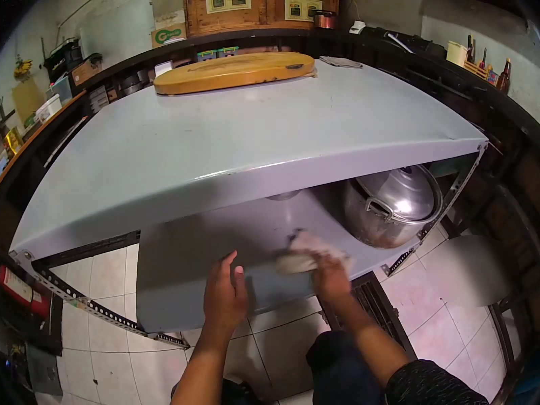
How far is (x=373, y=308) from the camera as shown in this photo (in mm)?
730

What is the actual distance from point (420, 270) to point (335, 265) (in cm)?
65.2

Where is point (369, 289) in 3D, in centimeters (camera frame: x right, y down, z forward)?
(43.2, 37.6, 77.3)

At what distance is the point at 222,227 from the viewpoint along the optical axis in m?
0.64

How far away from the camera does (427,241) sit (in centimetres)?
85.9

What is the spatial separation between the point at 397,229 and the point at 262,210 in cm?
42.7

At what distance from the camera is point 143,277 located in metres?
0.53

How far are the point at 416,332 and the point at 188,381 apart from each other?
0.89 meters

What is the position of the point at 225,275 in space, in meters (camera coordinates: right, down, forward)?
(-0.078, 0.125, 0.338)

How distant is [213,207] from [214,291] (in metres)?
0.20

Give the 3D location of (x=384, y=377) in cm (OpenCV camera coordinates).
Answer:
(21.9, 33.5, 24.4)

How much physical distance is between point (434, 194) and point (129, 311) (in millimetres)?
1286

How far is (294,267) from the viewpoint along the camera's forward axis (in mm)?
517

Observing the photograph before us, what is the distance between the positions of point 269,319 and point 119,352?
0.72 m

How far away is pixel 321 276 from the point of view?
486 millimetres

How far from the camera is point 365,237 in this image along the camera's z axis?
0.55 m

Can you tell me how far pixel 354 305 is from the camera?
1.331ft

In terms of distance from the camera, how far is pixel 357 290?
783mm
